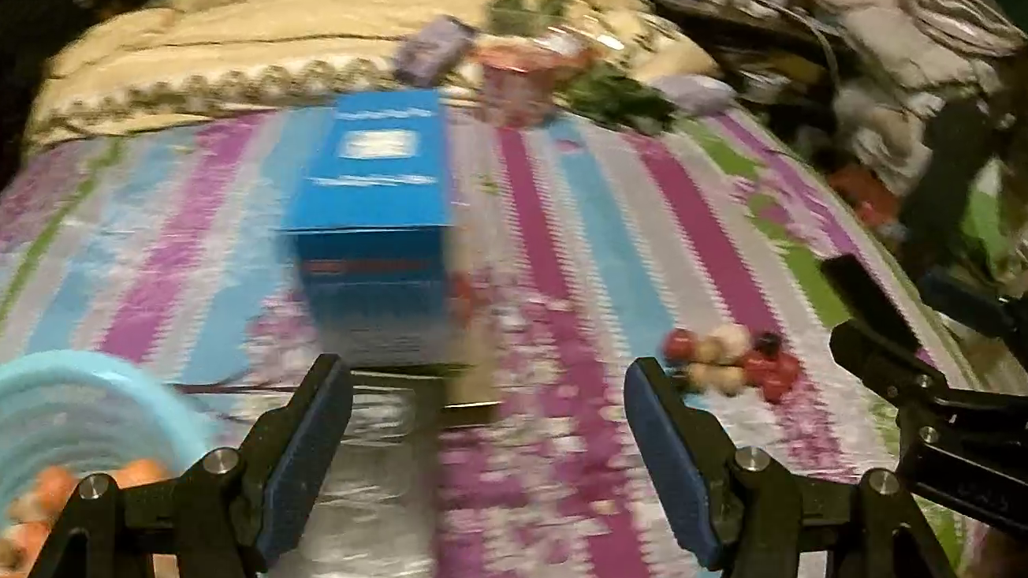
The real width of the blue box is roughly 77 millimeters.
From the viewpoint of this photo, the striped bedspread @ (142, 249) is 462 millimeters away.
